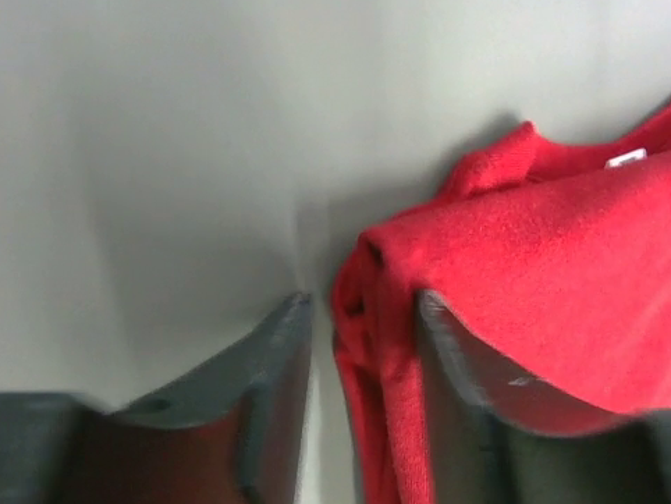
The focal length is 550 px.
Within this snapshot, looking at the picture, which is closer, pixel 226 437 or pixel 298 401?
pixel 226 437

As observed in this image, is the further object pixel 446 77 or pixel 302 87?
pixel 446 77

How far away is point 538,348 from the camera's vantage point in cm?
17.5

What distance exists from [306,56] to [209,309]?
0.218 ft

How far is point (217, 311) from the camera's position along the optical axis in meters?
0.137

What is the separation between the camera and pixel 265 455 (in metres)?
0.086

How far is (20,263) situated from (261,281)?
0.054m

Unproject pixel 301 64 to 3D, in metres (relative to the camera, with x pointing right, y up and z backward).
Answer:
(-0.008, 0.046, -0.131)

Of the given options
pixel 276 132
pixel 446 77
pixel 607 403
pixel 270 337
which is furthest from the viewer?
pixel 607 403

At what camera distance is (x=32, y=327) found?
0.378 feet

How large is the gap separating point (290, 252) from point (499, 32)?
9.4 centimetres

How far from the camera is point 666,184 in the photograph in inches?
7.10

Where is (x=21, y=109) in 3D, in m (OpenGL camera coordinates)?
(-0.059, 0.027, -0.104)

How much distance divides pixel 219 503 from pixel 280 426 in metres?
0.036

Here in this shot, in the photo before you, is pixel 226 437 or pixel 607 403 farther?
pixel 607 403

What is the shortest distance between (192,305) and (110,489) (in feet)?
0.297

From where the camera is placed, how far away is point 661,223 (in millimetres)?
184

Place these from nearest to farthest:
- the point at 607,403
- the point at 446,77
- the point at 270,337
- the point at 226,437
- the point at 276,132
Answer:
the point at 226,437 < the point at 270,337 < the point at 276,132 < the point at 446,77 < the point at 607,403

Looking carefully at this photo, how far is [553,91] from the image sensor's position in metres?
0.184

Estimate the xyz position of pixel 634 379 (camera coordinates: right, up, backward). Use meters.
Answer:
(0.123, -0.052, -0.219)

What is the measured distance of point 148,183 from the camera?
4.72 inches

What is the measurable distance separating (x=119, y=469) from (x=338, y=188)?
10.9cm

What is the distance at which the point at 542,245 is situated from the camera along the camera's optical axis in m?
0.155
